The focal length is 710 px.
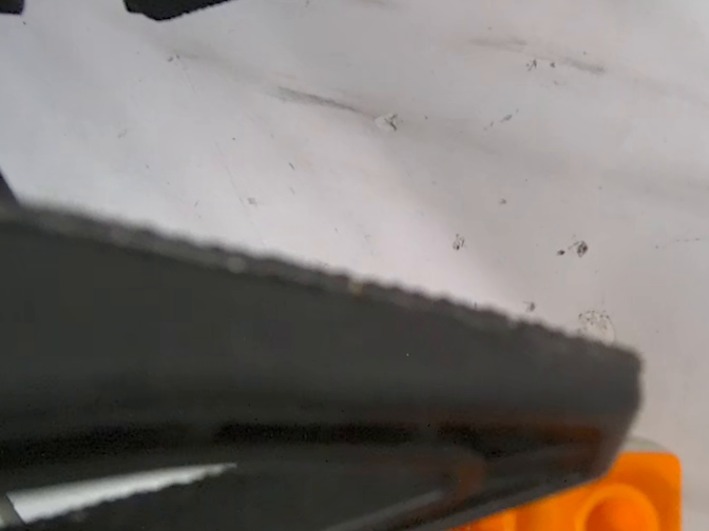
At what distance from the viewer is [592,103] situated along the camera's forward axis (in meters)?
0.222

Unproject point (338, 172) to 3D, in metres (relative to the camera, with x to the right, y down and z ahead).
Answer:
(-0.002, -0.028, 0.247)

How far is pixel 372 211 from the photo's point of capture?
0.240 metres

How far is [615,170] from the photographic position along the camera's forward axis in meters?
0.216

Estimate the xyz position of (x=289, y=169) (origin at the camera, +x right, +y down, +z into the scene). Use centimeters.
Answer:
(-1.8, -2.8, 25.2)

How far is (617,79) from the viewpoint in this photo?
221 millimetres

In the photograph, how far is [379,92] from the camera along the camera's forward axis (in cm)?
24.7

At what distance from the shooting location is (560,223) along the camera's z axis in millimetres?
218

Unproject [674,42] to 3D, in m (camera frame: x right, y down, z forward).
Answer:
(0.102, -0.067, 0.217)

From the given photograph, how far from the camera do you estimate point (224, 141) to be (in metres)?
0.262

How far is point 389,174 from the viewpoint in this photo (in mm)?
240

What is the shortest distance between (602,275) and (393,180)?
0.243ft

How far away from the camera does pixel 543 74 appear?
23.0cm
